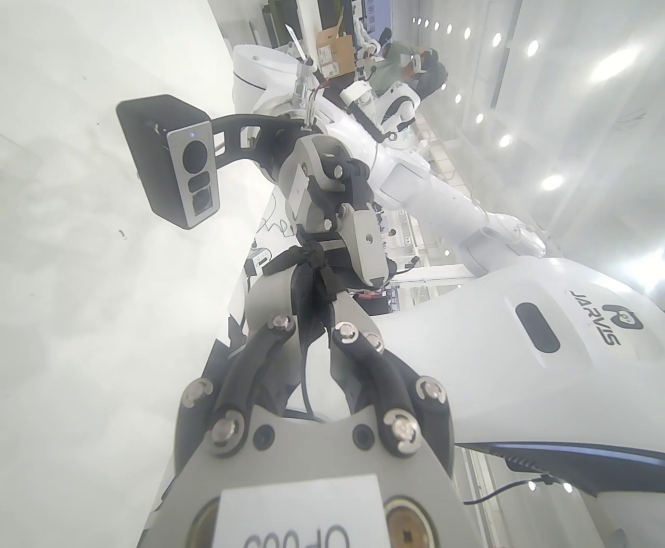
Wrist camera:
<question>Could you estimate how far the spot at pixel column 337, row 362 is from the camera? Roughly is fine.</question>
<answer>Maybe 4 inches.</answer>
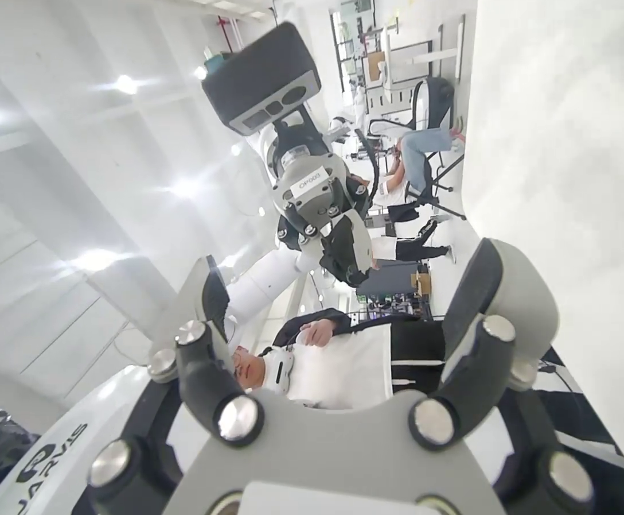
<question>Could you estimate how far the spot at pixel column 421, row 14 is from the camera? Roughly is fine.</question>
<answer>Maybe 122 inches.</answer>
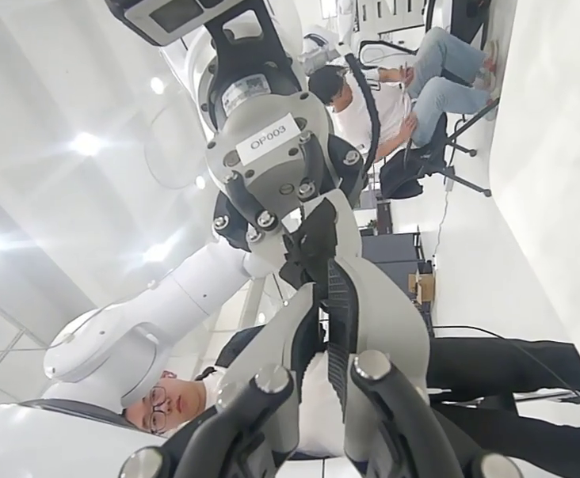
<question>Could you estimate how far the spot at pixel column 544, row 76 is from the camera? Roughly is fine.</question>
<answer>Maybe 12 inches.</answer>
